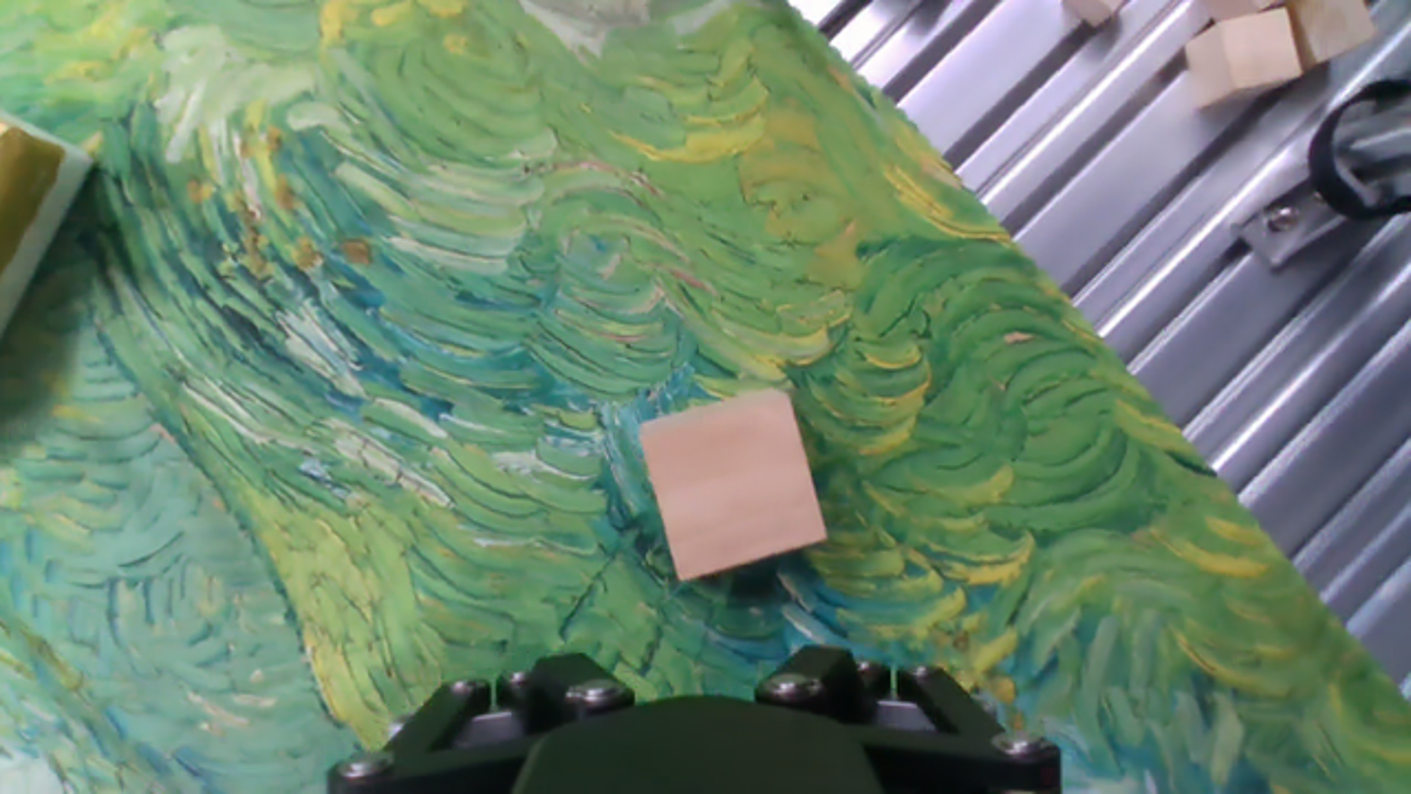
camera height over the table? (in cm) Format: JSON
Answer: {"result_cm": 43.9}
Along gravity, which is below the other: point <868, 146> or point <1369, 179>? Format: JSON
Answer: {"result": "point <868, 146>"}
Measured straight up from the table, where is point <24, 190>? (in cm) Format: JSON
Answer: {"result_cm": 3.8}
